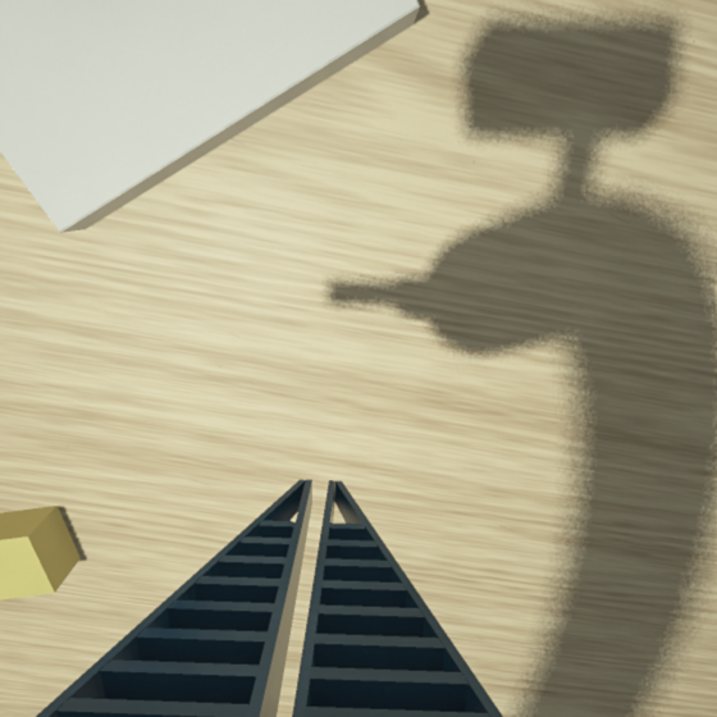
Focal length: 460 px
Q: Could you check which is nearer to the camera, the spot at column 448, row 575 or the block located at column 35, row 552?
A: The block located at column 35, row 552
Q: How far from the camera would you say the spot at column 18, row 135 is?
A: Approx. 19.5 cm
Q: Which has the lower depth value, the spot at column 402, row 546 or the spot at column 286, row 227?
A: The spot at column 286, row 227
Q: Is the spot at column 470, row 7 more distant from the camera than 8.2 cm? Return a boolean.
A: True
Q: What's the camera's distance to the spot at column 215, row 457?
A: Approx. 27.5 cm
